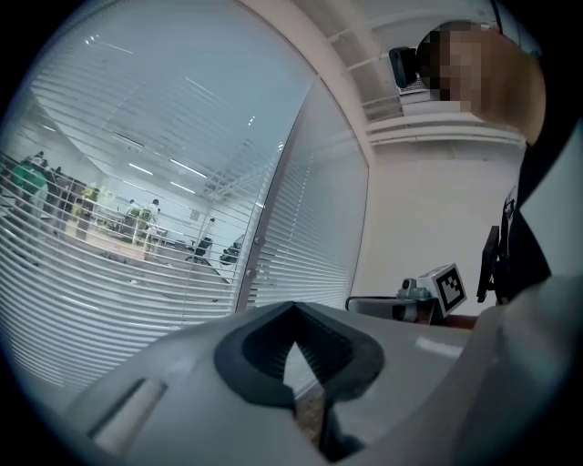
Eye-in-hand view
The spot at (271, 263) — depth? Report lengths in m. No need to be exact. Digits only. 0.50
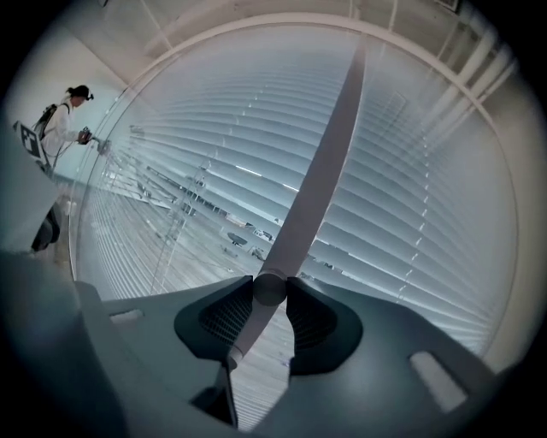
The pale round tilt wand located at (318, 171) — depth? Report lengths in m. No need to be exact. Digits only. 0.12
